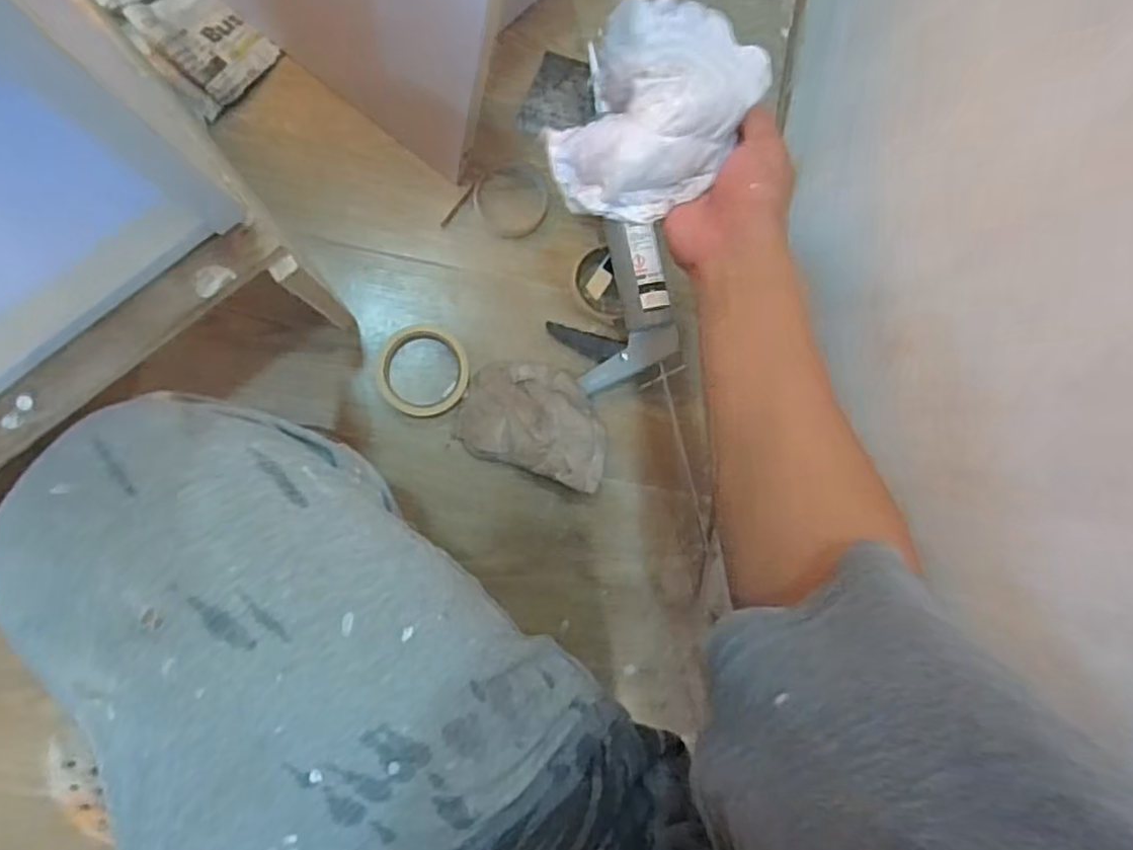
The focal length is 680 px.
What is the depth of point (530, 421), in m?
0.72
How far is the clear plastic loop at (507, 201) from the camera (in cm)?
76.6
